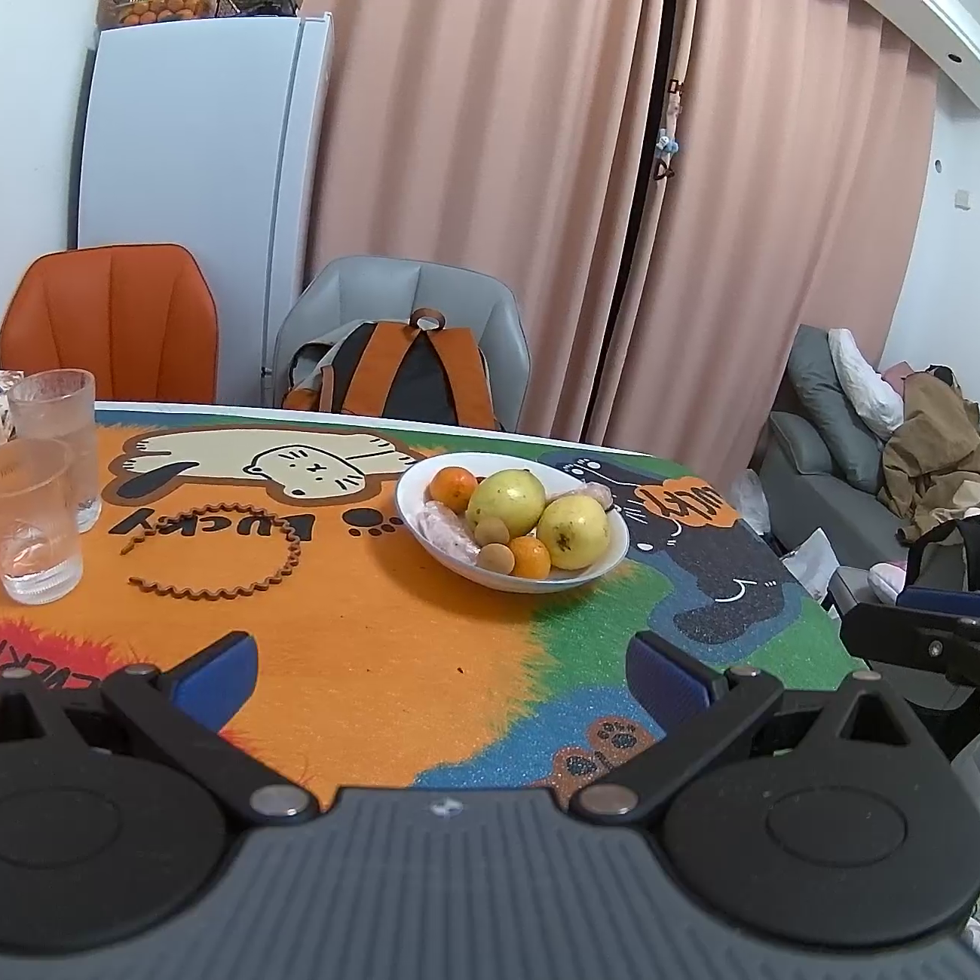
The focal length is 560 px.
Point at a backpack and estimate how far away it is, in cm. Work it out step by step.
Location: (422, 369)
Endpoints: (296, 352), (486, 371)
Apparent span = √((486 − 296)² + (371 − 352)²) = 191 px
Physical span ≈ 33.7 cm
Depth = focal length × physical span ÷ apparent span = 560 × 33.7 ÷ 191 = 98.8 cm
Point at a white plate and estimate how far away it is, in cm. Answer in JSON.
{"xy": [410, 491], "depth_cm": 48.6}
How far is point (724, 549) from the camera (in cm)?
55.8
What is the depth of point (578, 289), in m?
1.64
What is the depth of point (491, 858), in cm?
5.0
